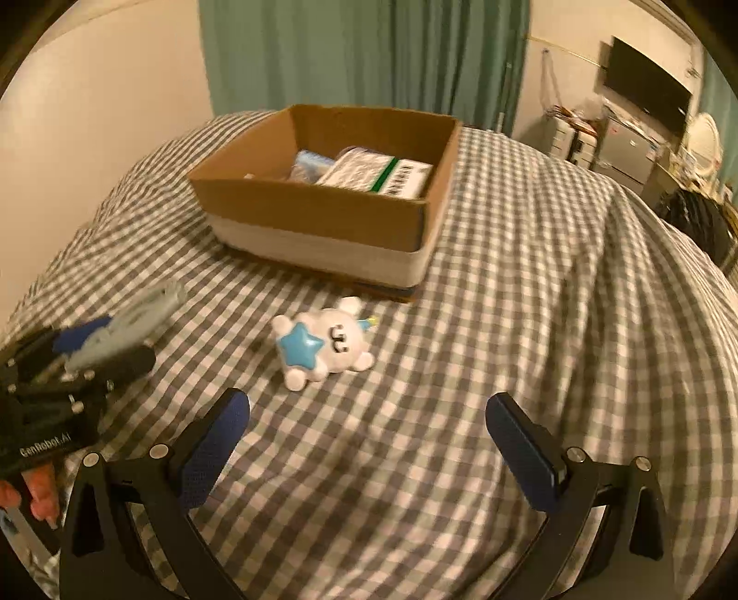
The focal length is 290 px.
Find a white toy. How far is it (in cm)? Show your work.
Location: (316, 345)
Opposite edges: (279, 355), (364, 332)
Size in the image = sqrt((364 - 279)**2 + (355 - 332)**2) = 88 px
Real size ~ 5.9 cm
Distance from the camera = focal length * real size / size in the image = 290 * 5.9 / 88 = 19.4 cm
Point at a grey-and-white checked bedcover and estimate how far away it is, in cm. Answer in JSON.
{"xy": [372, 484], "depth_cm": 14.6}
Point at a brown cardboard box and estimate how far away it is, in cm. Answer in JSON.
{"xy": [270, 207], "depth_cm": 19.9}
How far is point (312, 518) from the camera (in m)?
0.129
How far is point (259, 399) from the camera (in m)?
0.191
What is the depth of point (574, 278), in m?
0.238
